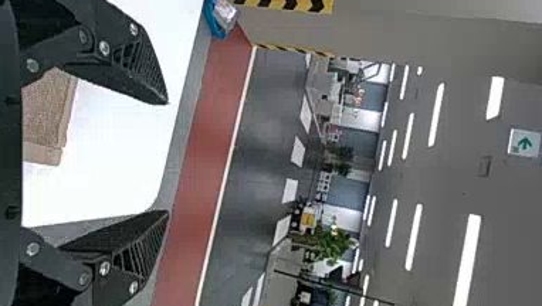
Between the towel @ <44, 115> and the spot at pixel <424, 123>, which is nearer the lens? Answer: The towel @ <44, 115>
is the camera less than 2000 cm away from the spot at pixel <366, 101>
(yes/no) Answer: Yes
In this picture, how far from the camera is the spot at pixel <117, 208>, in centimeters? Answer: Around 38.7 cm
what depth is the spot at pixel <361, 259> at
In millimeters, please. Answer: Around 11719 mm
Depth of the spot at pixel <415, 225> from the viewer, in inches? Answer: Around 221.7 in
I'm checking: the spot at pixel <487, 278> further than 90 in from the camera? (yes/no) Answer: Yes
